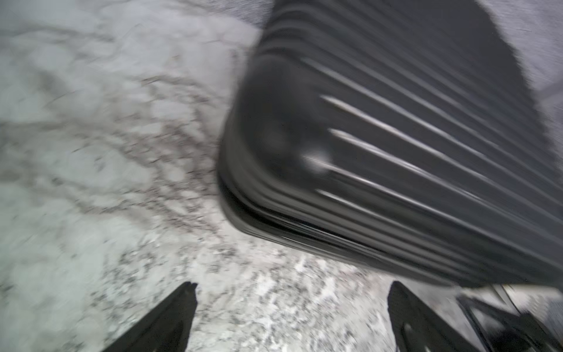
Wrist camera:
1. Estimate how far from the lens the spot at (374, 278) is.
13.0 inches.
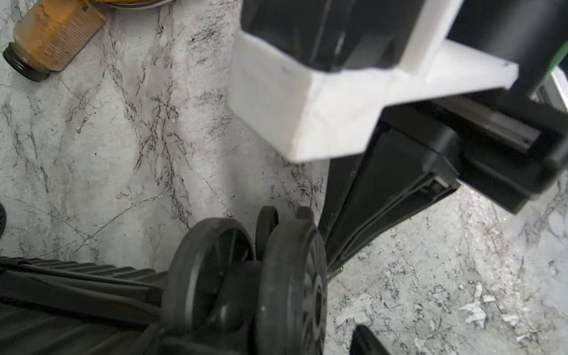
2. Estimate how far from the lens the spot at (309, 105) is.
2.5 inches.
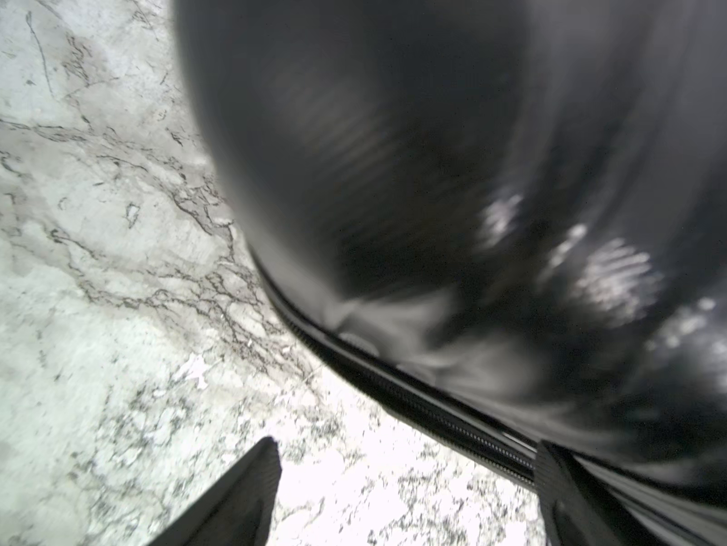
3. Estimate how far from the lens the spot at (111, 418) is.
7.8 inches.
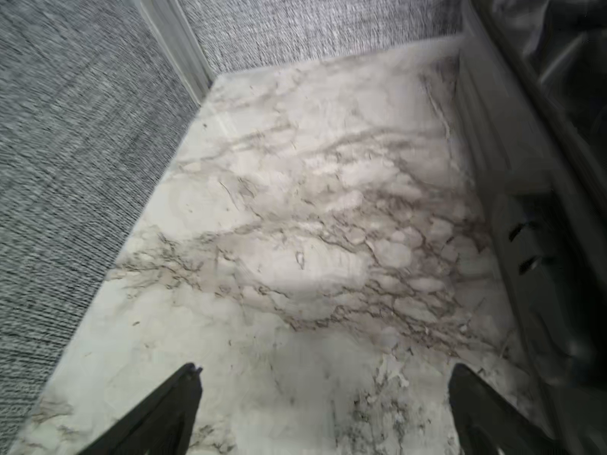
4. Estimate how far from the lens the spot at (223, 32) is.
16.9 inches.
